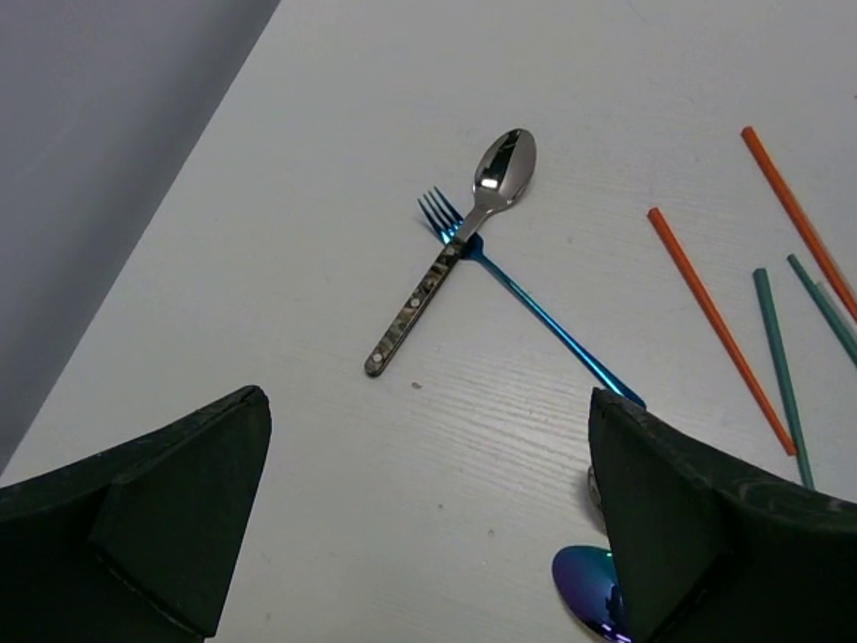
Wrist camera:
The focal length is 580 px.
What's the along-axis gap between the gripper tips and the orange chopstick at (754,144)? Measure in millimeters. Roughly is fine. roughly 305 millimetres
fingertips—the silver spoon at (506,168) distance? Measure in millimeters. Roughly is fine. roughly 308 millimetres
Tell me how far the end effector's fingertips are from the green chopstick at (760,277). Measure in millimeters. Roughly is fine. roughly 330 millimetres
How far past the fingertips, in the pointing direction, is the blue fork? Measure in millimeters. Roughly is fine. roughly 259 millimetres
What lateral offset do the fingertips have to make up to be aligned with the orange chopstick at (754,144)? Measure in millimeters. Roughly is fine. right 235 millimetres
